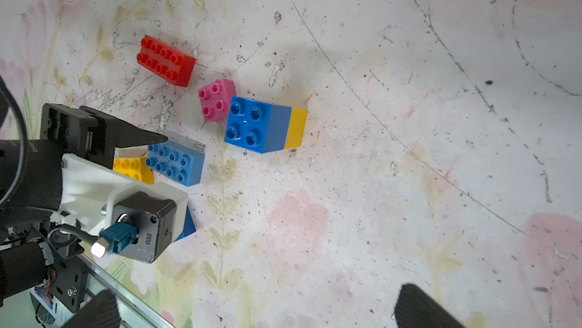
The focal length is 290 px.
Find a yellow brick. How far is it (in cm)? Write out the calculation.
Pixel: (299, 114)
Opposite edges: (293, 148), (300, 109)
Apparent size = √((300 - 293)² + (148 - 109)²) = 40 px
Real size ≈ 3.1 cm
Distance = focal length · real size / apparent size = 290 · 3.1 / 40 = 22.5 cm
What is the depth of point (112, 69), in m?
0.380
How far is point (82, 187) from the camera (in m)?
0.216
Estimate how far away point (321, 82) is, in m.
0.251
